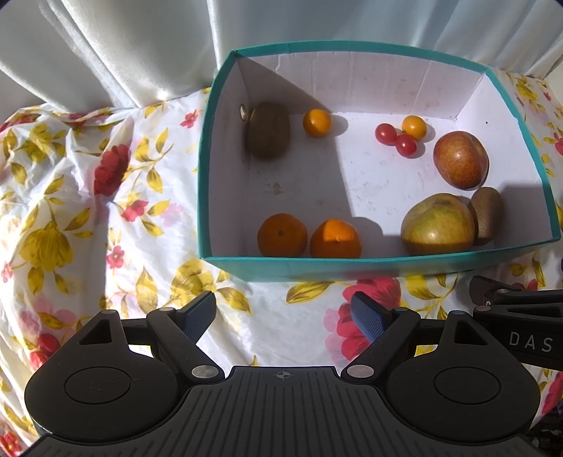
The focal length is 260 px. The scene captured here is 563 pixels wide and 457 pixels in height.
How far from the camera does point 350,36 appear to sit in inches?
11.58

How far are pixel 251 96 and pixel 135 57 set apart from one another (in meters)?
0.165

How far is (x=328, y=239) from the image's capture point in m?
0.217

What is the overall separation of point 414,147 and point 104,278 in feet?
1.294

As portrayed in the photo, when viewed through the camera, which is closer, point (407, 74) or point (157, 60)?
point (407, 74)

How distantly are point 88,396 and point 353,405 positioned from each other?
2.39 inches

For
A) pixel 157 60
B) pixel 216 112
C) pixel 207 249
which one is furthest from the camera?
pixel 157 60

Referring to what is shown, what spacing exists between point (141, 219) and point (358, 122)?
285mm

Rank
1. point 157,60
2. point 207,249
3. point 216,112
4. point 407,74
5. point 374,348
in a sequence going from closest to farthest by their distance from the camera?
point 374,348
point 207,249
point 216,112
point 407,74
point 157,60

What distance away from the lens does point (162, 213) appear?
0.924 feet

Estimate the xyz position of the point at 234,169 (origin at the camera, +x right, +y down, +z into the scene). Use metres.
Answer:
(-0.044, -0.058, 0.237)

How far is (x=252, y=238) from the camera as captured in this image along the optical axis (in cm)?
26.0

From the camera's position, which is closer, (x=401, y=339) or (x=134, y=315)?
(x=401, y=339)

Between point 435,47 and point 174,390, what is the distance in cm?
51.0

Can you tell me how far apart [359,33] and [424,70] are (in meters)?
0.139

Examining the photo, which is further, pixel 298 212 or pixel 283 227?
pixel 298 212

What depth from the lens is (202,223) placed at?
6.19 inches

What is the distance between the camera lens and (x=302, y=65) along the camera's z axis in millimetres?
228

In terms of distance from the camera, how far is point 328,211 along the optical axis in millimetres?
261

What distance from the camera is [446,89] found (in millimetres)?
234

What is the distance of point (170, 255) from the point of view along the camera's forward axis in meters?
0.264

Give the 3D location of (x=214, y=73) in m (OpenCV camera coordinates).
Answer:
(-0.097, -0.226, 0.319)

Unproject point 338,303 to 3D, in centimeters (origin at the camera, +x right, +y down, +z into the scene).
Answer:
(5.3, 6.6, 23.6)
